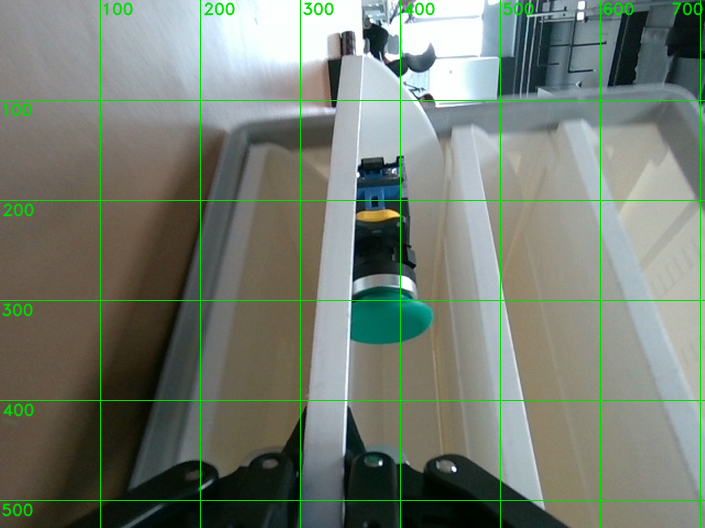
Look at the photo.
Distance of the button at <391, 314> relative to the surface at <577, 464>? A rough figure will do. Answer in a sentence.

The distance separating the surface at <577, 464> and the button at <391, 314> is roughly 6 inches.

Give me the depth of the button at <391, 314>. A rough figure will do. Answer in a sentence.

Looking through the camera, the button at <391, 314> is about 7 inches away.

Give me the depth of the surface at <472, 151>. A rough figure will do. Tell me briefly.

The surface at <472, 151> is at a depth of 10 inches.

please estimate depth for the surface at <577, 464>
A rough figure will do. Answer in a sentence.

The surface at <577, 464> has a depth from the camera of 10 inches.

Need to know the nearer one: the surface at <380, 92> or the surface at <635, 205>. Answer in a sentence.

For the surface at <380, 92> versus the surface at <635, 205>, closer to the camera is the surface at <380, 92>.

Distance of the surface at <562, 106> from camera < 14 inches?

yes

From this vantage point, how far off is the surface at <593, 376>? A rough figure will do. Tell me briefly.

The depth of the surface at <593, 376> is 9 inches.

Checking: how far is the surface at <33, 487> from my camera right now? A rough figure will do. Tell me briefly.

The depth at the surface at <33, 487> is 5 inches.

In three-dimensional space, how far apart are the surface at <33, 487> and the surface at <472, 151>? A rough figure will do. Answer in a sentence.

Measured point to point, the surface at <33, 487> and the surface at <472, 151> are 10 inches apart.

